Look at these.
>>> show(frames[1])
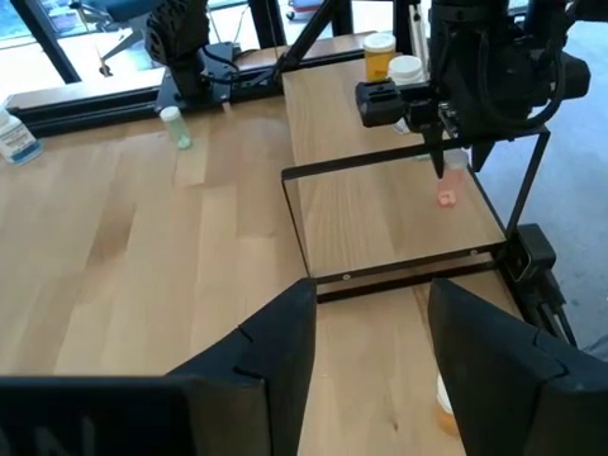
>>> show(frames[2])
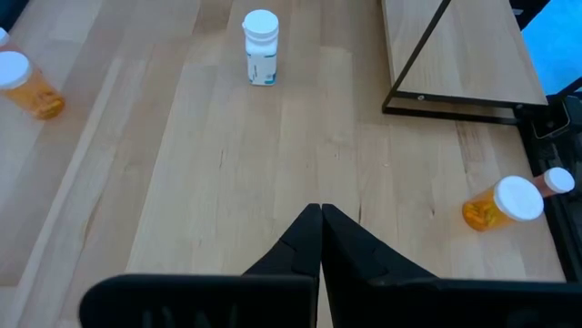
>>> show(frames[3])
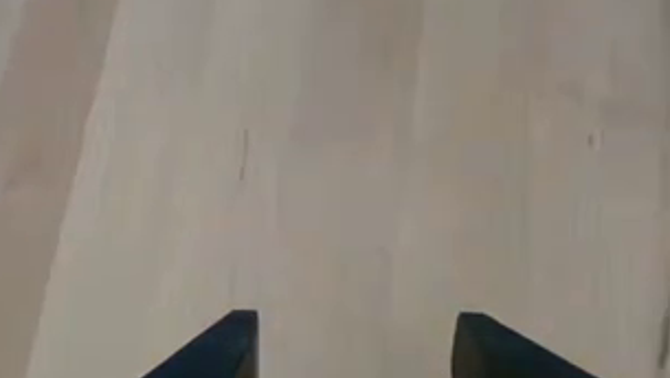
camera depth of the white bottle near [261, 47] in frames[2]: 0.342 metres.
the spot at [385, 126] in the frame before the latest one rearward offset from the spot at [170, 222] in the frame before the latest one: 0.074 metres.
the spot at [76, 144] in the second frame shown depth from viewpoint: 0.342 metres.
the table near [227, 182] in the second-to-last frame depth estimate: 0.339 metres.
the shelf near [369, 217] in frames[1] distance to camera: 0.438 metres.
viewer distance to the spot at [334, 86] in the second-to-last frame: 0.409 metres.
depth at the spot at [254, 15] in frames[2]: 0.335 metres.
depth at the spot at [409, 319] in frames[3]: 0.266 metres.
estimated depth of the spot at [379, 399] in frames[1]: 0.357 metres.
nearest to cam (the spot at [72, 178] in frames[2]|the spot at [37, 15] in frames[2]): The spot at [72, 178] in frames[2].
